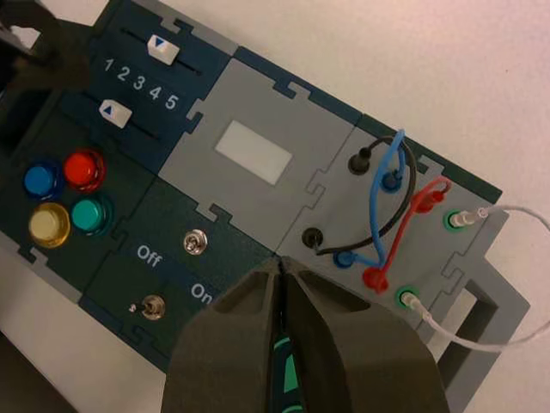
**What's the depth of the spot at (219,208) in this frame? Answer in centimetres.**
The spot at (219,208) sits about 24.8 cm away.

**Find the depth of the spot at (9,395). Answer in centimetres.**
Roughly 45.6 cm.

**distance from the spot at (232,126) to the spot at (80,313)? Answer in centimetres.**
It's about 24.1 cm.

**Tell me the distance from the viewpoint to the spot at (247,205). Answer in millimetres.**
The spot at (247,205) sits about 246 mm away.

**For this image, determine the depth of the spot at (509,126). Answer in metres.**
Roughly 0.317 m from the viewpoint.

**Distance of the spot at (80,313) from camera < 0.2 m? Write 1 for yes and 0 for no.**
0

